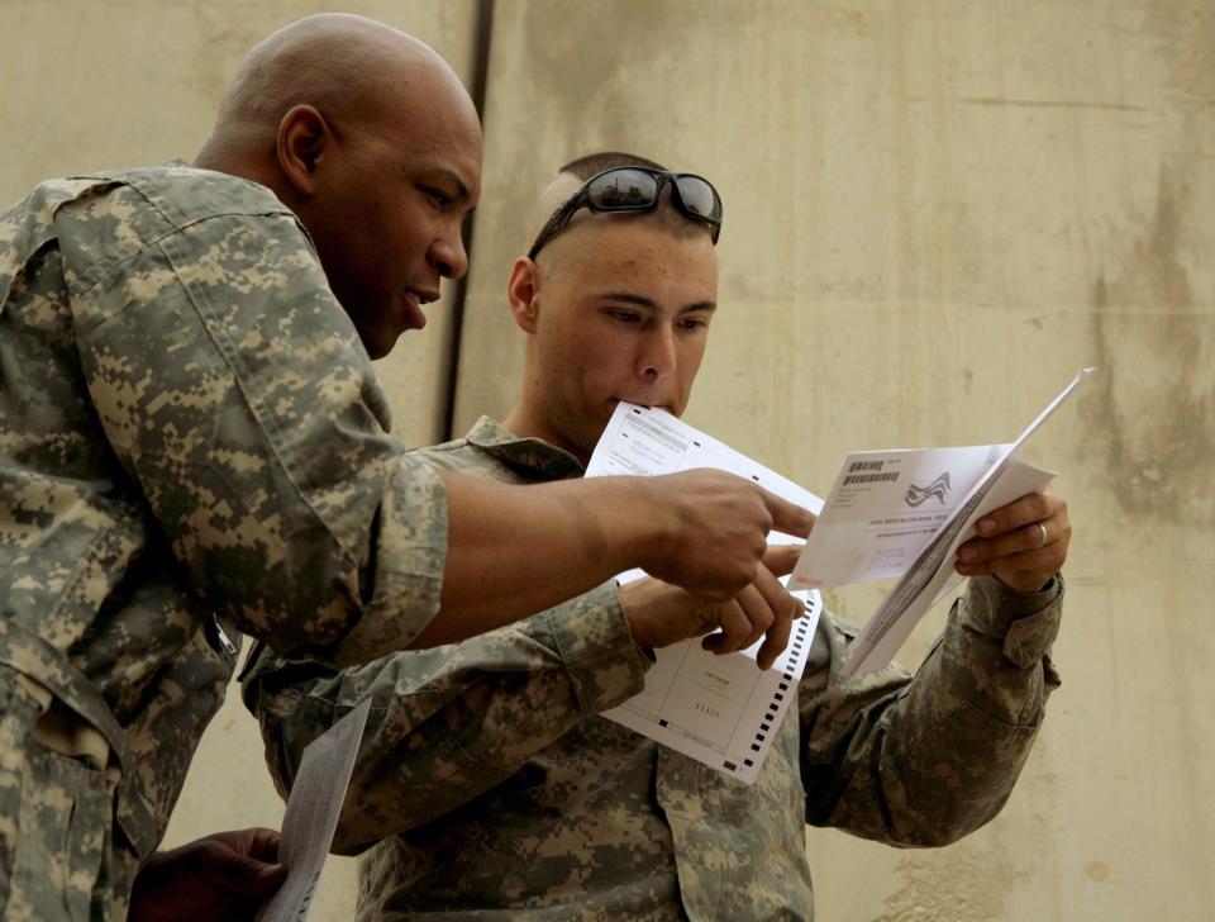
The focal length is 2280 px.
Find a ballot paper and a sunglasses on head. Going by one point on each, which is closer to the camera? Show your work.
Ballot paper: pixel (689, 673), depth ~ 178.0 cm
Sunglasses on head: pixel (637, 199), depth ~ 200.7 cm
Compare the depths: 178.0 < 200.7
Closer: ballot paper
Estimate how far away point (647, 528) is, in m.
1.49
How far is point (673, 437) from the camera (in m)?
1.88
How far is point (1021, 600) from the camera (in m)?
1.87
